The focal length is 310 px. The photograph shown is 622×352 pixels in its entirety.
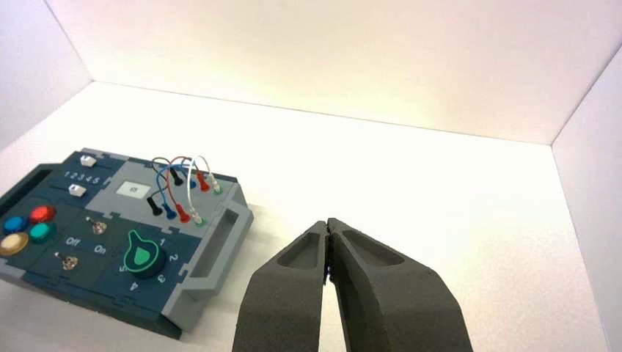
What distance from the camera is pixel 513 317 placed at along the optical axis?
1.314 ft

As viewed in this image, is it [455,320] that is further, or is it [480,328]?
[480,328]

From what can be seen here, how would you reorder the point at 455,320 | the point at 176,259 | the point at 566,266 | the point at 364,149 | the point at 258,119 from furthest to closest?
1. the point at 258,119
2. the point at 364,149
3. the point at 566,266
4. the point at 176,259
5. the point at 455,320

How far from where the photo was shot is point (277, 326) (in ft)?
0.227

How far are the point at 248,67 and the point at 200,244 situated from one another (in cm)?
42.1

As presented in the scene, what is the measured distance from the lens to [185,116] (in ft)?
2.390

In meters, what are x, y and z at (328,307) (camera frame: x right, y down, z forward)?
(0.030, 0.179, 0.427)

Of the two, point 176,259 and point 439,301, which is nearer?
point 439,301

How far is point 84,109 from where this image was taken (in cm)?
77.1

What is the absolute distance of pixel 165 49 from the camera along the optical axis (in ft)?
2.308

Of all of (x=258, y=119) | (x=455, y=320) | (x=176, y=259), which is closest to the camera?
(x=455, y=320)

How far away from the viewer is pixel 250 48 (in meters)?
0.635

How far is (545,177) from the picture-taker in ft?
1.804

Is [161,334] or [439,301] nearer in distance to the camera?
[439,301]

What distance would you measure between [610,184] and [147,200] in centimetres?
62.6

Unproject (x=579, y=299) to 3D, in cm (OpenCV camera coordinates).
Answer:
(36.2, 16.2, 41.1)

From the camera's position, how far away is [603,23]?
0.441 metres

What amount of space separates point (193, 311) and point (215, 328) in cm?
4.0

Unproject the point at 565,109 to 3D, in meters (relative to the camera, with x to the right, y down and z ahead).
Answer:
(0.453, -0.120, 0.541)

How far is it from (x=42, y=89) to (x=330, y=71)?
690 millimetres

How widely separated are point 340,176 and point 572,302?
37.5 cm

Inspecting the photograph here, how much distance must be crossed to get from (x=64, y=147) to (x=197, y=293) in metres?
0.545

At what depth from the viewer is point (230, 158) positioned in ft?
2.053
